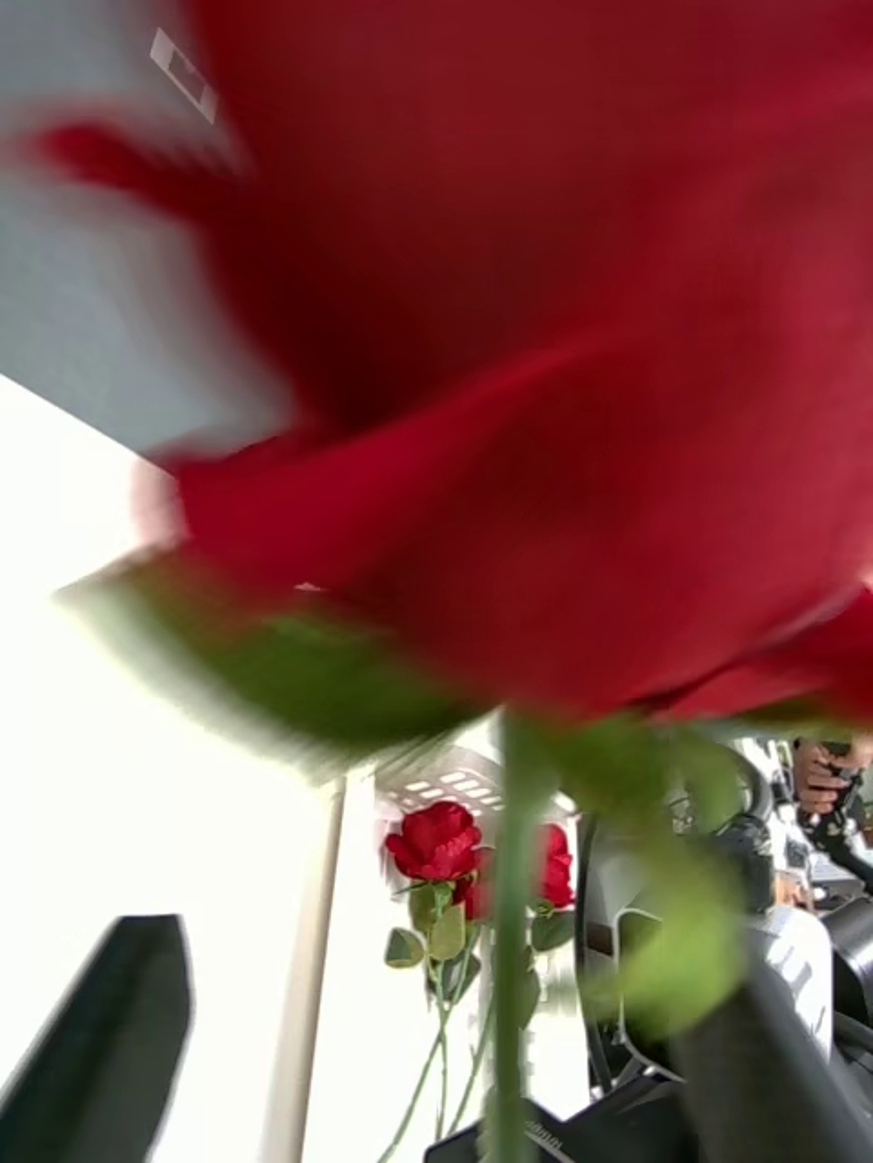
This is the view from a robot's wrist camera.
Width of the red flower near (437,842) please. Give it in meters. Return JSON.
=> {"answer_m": 0.080}
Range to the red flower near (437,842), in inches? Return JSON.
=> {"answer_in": 24.9}
